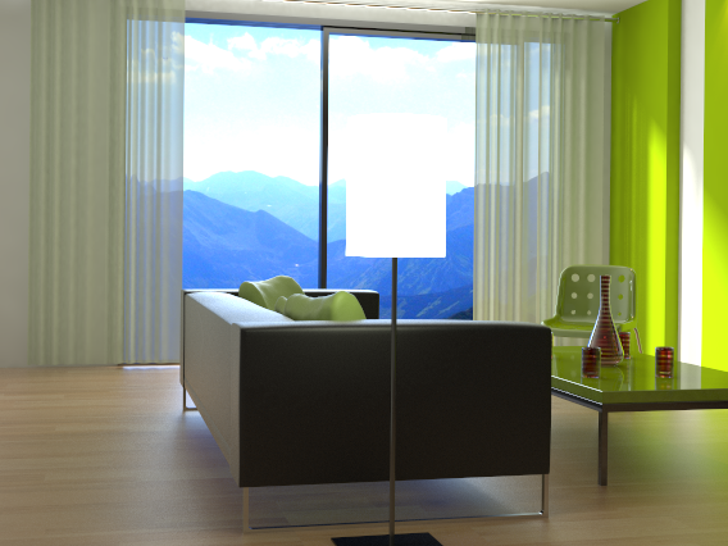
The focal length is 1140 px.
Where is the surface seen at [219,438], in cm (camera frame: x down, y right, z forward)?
(58, -51, 404)

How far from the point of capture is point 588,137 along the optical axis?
335 inches

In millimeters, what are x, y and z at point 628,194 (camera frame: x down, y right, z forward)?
(-587, 1968, 8401)

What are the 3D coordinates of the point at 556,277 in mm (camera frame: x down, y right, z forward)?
(33, 1442, 8472)

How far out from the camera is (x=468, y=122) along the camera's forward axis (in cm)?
1438

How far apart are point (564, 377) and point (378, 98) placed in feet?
33.7

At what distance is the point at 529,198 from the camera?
8.42m

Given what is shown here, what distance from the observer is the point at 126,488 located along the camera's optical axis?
4.07m

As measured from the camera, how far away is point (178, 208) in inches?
308

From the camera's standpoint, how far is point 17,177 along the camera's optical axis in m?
7.72

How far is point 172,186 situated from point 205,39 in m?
6.69

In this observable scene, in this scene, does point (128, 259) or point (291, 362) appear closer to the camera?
point (291, 362)

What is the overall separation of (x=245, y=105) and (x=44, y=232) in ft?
22.6

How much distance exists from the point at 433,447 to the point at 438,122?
105 centimetres

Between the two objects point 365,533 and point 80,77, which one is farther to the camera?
point 80,77

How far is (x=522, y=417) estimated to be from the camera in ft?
11.9

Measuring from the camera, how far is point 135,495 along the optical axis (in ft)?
13.0

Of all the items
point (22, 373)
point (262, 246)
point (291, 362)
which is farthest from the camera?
point (262, 246)

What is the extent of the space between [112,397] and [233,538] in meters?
3.10

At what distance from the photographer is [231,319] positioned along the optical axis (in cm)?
391

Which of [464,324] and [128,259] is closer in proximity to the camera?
[464,324]

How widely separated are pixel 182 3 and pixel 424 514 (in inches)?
199

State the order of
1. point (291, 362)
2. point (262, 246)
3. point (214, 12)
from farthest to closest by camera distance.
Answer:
point (262, 246)
point (214, 12)
point (291, 362)
